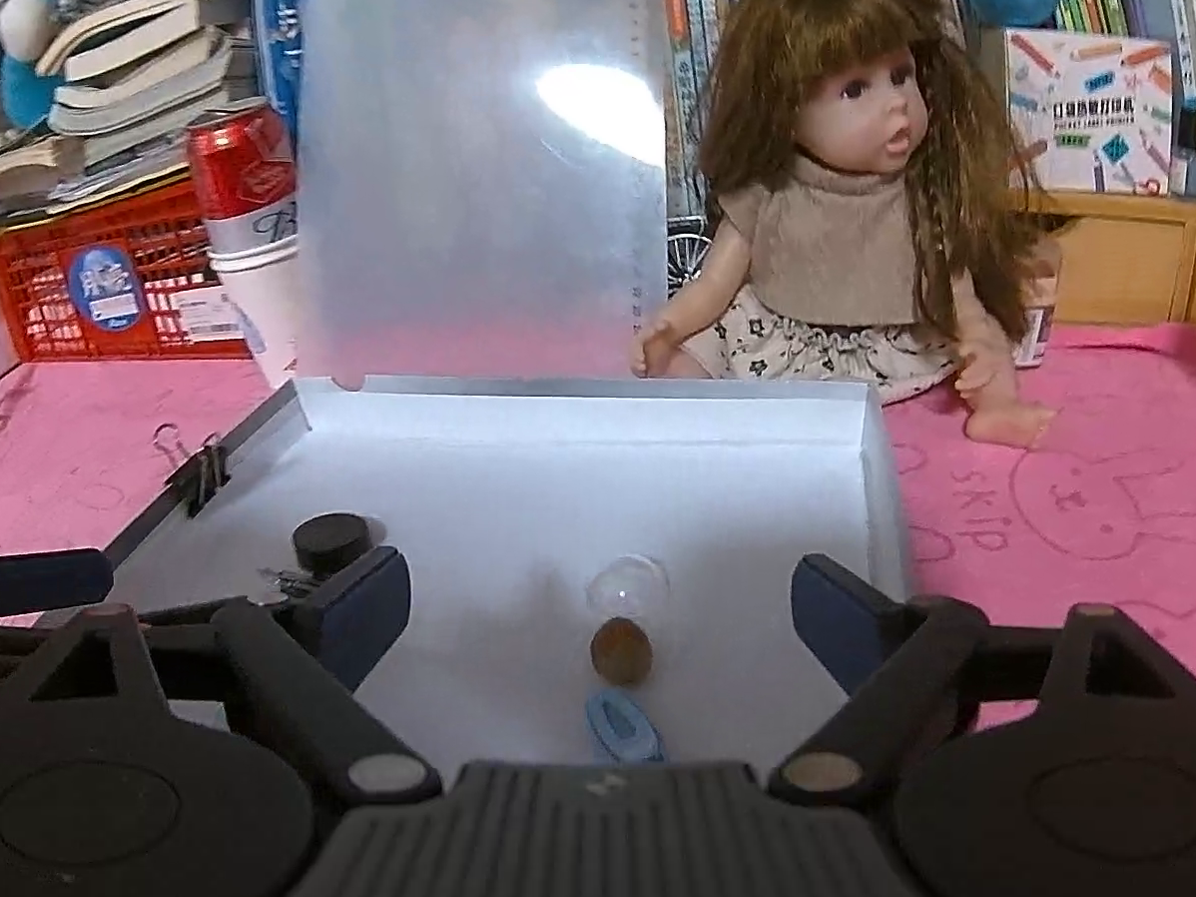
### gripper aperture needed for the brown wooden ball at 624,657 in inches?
0.9 inches.

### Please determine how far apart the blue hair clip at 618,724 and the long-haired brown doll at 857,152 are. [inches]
10.4 inches.

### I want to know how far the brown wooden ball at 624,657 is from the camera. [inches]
8.9 inches.

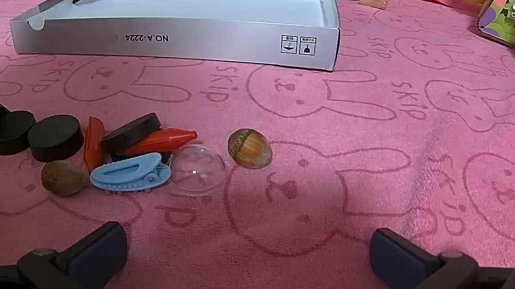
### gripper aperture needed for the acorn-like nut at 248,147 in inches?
0.9 inches.

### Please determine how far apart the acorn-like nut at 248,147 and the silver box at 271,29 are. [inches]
5.0 inches.

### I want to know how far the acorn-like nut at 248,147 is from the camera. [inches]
7.7 inches.

